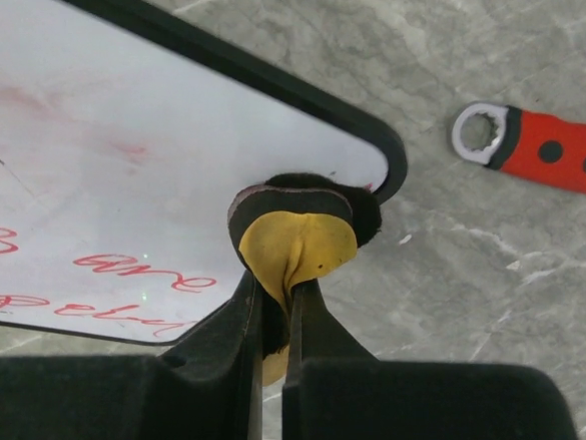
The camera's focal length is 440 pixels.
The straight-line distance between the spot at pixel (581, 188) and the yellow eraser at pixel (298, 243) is 204 millimetres.
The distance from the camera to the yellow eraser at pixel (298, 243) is 114 millimetres.
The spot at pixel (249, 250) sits 110 millimetres from the camera.
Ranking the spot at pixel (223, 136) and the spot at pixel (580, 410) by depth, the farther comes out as the spot at pixel (580, 410).
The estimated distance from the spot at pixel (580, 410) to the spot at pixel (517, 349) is 84 millimetres.
